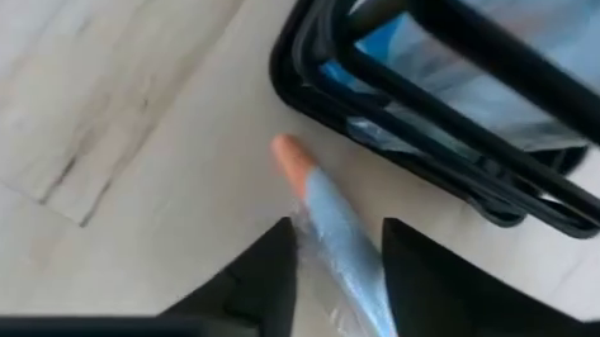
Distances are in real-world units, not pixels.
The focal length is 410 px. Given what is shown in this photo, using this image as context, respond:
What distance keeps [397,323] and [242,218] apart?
4.1 centimetres

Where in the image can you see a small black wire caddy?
[491,123]

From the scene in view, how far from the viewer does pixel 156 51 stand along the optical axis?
0.270 feet

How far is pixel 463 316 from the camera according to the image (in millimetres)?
61

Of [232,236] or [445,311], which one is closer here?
[445,311]

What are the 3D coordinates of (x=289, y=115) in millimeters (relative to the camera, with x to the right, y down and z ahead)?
(-2, -11, 89)

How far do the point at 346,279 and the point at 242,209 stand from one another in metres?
0.029

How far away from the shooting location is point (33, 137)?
0.263 ft

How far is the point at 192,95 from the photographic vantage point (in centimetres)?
8.5

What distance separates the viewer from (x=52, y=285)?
84 mm

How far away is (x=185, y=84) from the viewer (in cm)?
8.4

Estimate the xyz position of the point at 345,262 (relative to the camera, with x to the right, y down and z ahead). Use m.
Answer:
(0.011, 0.022, 0.096)

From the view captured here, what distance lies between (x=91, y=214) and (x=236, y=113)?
1.40 inches

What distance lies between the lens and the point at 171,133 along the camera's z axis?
85mm

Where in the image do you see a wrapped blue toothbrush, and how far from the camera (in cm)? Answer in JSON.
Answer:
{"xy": [332, 231], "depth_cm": 9.4}

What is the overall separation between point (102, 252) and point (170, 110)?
0.106ft

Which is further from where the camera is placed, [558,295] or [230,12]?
[558,295]

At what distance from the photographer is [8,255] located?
81 mm
